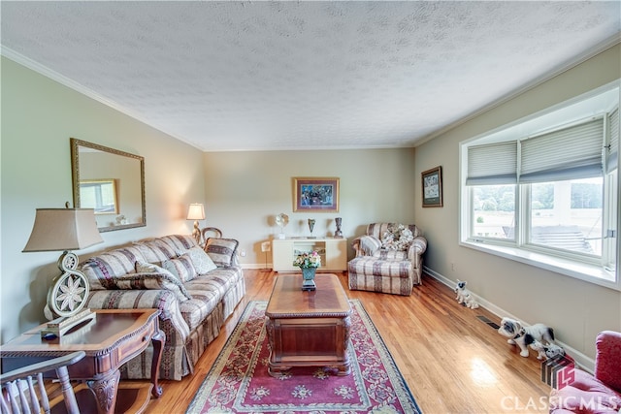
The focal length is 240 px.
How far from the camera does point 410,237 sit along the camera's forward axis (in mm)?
4152

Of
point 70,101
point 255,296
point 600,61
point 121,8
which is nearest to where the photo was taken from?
point 121,8

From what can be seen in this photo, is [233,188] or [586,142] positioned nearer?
[586,142]

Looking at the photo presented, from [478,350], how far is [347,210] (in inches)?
120

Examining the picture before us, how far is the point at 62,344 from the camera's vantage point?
1260 millimetres

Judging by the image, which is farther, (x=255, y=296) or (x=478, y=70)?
(x=255, y=296)

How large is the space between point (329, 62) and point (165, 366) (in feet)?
8.67

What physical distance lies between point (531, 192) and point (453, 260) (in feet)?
4.38

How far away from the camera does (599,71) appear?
5.69 ft

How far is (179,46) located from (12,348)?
1995 millimetres

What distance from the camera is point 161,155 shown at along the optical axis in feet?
11.3

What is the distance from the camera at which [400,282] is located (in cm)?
342

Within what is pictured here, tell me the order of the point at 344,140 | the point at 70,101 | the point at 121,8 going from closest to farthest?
1. the point at 121,8
2. the point at 70,101
3. the point at 344,140

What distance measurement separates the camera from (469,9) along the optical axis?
1.36 m

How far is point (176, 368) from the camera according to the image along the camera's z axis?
70.6 inches

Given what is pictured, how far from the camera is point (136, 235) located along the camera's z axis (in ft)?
9.42

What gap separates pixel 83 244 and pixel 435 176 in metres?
4.35

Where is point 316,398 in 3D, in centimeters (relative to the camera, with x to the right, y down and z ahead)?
(4, 130, 161)

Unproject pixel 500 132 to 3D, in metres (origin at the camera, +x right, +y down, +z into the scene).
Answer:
(2.14, -0.84, 2.68)

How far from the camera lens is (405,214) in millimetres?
4832

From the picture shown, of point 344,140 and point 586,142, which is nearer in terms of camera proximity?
point 586,142

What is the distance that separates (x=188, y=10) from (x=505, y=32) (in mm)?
1951

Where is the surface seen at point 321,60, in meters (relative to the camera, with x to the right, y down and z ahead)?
(0.09, -1.13, 1.83)
